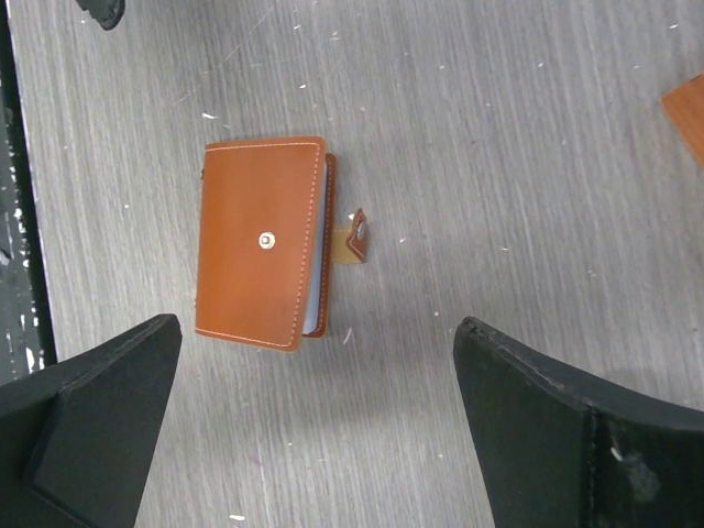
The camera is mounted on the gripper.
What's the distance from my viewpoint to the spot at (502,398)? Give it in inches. 4 inches
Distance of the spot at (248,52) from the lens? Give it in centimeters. 27 centimeters
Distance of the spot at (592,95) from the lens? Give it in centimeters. 26 centimeters
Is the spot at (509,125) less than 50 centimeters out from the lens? yes
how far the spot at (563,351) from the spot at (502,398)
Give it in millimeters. 172 millimeters
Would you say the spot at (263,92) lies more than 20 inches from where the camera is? no
